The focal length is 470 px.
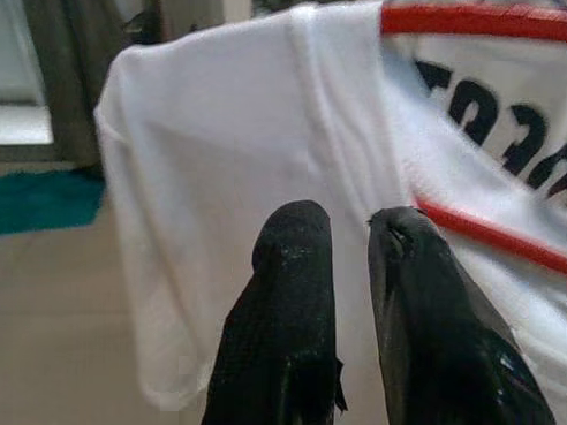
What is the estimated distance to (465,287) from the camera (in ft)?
0.238

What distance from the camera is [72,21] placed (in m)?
1.185

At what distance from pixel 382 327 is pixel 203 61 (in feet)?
0.435

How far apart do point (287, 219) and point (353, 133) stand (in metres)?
0.080

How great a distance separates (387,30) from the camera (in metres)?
0.148

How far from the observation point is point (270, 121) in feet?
0.565

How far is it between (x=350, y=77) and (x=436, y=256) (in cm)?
10.1

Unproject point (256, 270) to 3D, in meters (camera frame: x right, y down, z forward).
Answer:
(-0.004, 0.010, 0.078)

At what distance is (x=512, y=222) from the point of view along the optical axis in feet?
0.550

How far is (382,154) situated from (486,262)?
0.053m

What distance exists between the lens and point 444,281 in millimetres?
68

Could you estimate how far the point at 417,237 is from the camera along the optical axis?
7.7 cm

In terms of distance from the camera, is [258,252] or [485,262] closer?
[258,252]

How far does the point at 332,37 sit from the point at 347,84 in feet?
0.055

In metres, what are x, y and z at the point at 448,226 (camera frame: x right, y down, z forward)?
(0.058, 0.005, 0.159)

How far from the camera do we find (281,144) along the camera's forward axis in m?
0.172

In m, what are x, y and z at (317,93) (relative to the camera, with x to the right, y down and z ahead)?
(0.012, -0.042, 0.161)

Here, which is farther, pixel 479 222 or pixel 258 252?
pixel 479 222

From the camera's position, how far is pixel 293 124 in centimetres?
16.8
